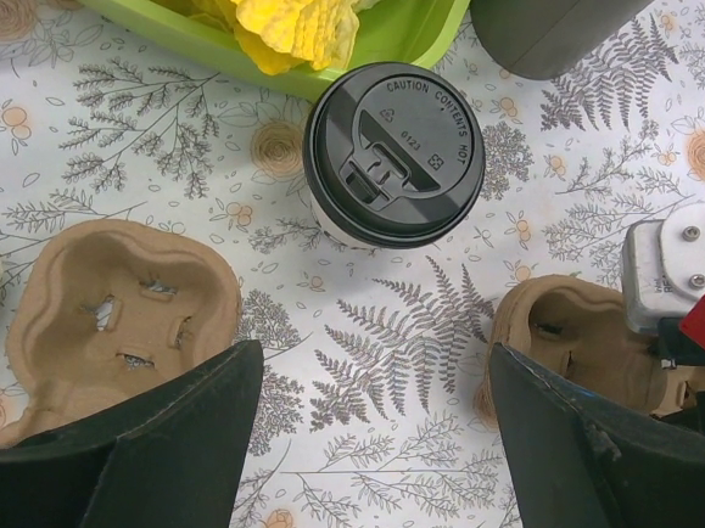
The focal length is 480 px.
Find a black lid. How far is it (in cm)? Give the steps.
Pixel: (393, 151)
Edge pixels: (394, 63), (394, 247)
Size in pixels = 247 − 63 = 184 px
Actual size ≈ 8.5 cm
Depth = focal length × actual size / size in pixels = 480 × 8.5 / 184 = 22.2 cm
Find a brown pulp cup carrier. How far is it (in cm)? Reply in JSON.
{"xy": [172, 292], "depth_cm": 29.7}
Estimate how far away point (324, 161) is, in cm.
20.9
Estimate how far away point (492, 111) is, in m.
0.364
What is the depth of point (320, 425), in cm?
31.9
